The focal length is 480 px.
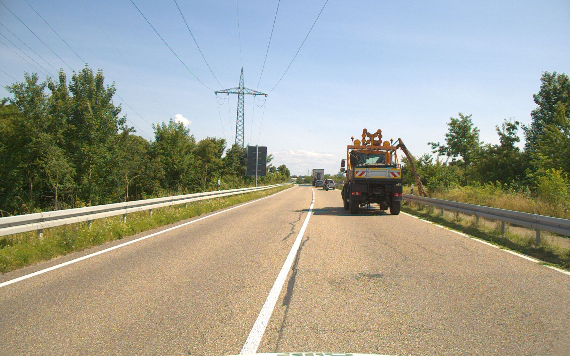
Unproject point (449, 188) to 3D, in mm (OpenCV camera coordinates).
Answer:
(11227, 881, 33618)

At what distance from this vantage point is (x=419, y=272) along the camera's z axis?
26.0 feet

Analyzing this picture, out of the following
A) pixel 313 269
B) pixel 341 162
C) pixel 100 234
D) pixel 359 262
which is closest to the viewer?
pixel 313 269

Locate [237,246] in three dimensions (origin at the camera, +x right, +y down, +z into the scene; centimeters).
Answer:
(-119, 154, 1082)

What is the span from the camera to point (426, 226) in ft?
51.0

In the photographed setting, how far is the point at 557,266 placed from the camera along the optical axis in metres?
8.49

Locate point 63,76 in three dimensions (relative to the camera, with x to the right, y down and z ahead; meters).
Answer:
(-12.81, -5.35, 27.17)

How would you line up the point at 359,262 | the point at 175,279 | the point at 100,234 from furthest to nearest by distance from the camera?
the point at 100,234 → the point at 359,262 → the point at 175,279

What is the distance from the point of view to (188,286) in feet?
22.6

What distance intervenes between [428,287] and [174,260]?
15.0 feet

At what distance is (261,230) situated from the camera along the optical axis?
1392cm

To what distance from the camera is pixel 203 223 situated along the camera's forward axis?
15764mm

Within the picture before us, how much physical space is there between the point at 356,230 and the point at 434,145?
28161mm

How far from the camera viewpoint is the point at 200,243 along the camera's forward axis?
11158 millimetres

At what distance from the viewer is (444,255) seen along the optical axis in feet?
31.9

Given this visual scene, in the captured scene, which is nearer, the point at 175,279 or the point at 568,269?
the point at 175,279

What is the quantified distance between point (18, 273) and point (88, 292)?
1970 millimetres

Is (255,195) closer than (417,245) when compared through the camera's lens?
No

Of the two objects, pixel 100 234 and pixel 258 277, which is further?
pixel 100 234

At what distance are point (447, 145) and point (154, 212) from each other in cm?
3027

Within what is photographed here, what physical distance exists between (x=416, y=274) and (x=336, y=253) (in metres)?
2.41

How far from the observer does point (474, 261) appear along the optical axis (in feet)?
29.3

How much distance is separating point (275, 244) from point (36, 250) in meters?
4.96
